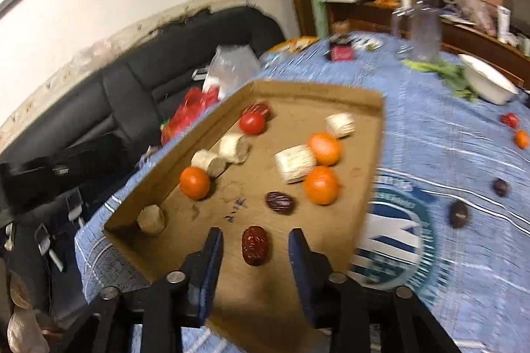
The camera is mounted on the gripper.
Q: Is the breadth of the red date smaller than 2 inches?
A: Yes.
